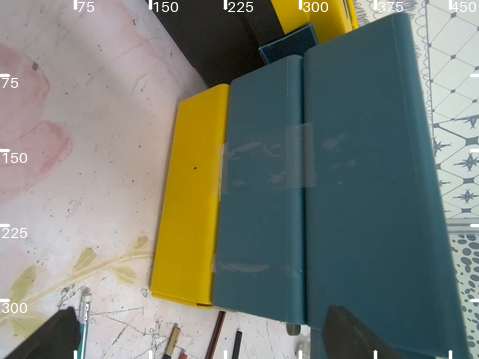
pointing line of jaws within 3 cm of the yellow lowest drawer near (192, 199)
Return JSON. {"answer": false}
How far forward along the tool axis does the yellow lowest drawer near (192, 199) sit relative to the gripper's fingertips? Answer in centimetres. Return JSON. {"answer_cm": 15.7}
